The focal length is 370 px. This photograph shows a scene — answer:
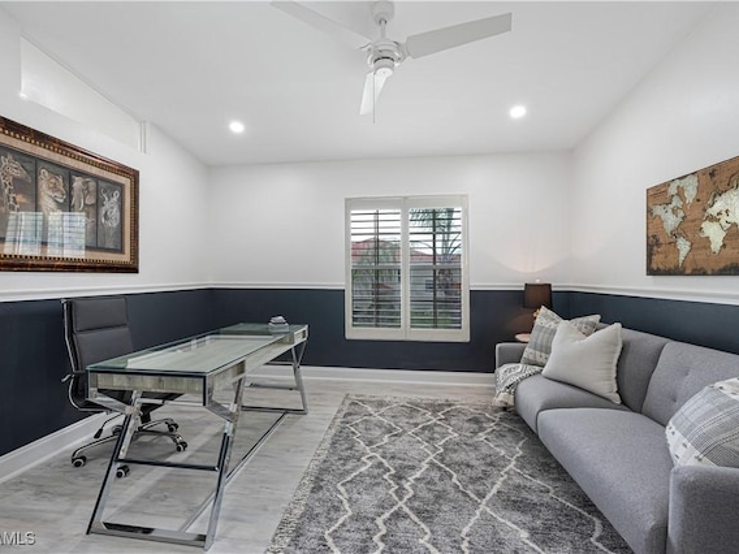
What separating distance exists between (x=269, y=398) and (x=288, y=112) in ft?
9.08

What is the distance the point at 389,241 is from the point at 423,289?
0.70 m

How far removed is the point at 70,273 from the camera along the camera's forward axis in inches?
108

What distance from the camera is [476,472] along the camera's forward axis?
2.36m

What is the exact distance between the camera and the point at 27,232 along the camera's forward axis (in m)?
2.40

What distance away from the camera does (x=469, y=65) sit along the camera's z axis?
2652mm

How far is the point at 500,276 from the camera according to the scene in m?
4.33

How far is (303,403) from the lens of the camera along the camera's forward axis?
3.33 metres

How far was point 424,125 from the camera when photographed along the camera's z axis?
142 inches

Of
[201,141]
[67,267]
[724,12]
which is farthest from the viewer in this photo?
[201,141]

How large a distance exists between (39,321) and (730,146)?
14.2 ft

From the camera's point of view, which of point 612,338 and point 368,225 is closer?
point 612,338

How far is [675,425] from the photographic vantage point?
1.60m

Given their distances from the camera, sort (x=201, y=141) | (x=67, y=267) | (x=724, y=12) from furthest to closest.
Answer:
1. (x=201, y=141)
2. (x=67, y=267)
3. (x=724, y=12)

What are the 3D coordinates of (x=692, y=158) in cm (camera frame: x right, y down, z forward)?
(200, -74, 236)

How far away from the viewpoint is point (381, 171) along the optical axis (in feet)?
14.8

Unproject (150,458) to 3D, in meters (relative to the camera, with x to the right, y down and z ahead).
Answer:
(-1.49, 1.23, 2.52)

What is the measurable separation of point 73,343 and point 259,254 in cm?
250

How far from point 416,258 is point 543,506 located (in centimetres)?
283

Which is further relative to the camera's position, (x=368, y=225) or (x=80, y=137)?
(x=368, y=225)

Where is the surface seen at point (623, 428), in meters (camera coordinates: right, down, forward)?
(1.33, 0.79, 1.99)

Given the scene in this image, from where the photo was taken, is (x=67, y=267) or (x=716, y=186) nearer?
(x=716, y=186)

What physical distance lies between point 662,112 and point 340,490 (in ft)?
10.7
